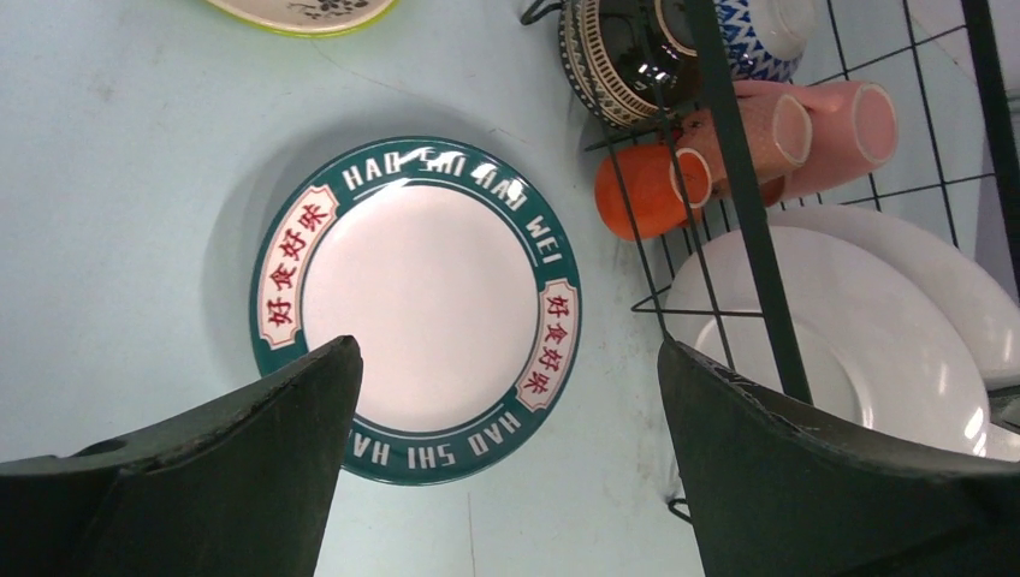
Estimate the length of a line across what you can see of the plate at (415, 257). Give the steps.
True span ≈ 19.7 cm
Edge pixels: (309, 179), (533, 433)
Apparent span = √((533 - 309)² + (433 - 179)²) = 339 px
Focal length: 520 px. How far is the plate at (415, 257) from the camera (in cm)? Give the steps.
Depth = focal length · true span / apparent span = 520 · 19.7 / 339 = 30.2 cm
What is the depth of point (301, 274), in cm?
27.0
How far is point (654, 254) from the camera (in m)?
0.41
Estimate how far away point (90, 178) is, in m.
0.24
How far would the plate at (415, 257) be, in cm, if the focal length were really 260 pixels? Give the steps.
Depth = focal length · true span / apparent span = 260 · 19.7 / 339 = 15.1 cm
